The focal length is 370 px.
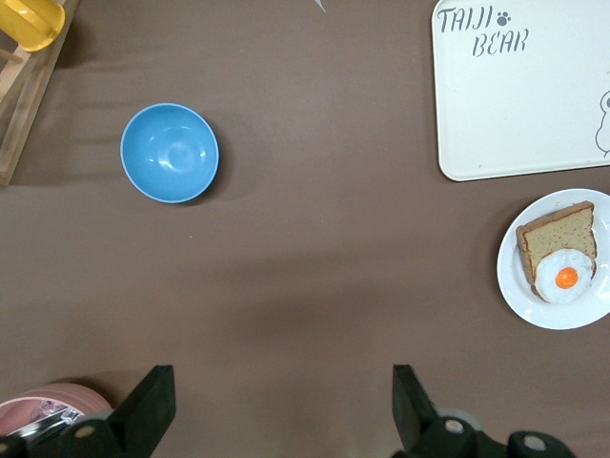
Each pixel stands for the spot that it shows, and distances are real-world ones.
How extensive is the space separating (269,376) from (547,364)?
1.555 ft

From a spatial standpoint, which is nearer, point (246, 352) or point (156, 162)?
point (156, 162)

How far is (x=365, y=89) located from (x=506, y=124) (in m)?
0.221

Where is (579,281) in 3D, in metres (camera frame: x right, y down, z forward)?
(0.428, 0.077, 0.576)

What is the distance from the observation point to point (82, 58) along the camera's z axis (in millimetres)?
533

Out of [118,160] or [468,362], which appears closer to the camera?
[118,160]

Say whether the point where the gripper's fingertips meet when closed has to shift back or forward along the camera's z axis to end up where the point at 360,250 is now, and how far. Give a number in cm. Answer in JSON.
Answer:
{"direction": "forward", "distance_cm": 42.1}

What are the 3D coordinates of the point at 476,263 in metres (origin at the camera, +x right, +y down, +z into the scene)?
(0.271, 0.049, 0.592)

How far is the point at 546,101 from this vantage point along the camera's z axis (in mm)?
549

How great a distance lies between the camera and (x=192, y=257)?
1.915ft

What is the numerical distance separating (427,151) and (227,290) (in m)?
0.381

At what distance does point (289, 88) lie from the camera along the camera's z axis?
21.40 inches

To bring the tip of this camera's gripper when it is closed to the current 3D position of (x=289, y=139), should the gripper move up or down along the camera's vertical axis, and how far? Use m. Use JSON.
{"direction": "up", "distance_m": 0.202}

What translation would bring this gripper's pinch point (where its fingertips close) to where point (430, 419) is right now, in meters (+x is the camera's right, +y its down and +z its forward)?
(0.048, -0.006, -0.053)

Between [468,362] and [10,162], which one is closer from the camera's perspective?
[10,162]

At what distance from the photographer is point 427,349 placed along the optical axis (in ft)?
2.018

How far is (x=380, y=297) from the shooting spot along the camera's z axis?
1.965ft

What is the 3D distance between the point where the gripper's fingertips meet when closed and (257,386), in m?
0.504

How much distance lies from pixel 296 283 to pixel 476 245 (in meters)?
0.293

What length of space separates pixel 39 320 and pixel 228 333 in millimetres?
309

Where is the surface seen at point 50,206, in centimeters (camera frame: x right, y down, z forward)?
(-39.8, -4.1, 56.7)

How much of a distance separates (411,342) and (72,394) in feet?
1.771

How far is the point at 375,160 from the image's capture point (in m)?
0.563

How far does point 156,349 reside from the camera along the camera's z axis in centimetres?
60.9

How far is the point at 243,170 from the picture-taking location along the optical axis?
563mm
